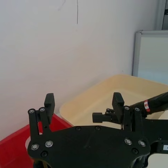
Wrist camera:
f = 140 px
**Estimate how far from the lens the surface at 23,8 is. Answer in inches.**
14.2 inches

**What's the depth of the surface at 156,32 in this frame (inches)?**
27.5 inches

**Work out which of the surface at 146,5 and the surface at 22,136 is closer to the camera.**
The surface at 22,136

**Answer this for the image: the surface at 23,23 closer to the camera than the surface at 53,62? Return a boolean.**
True

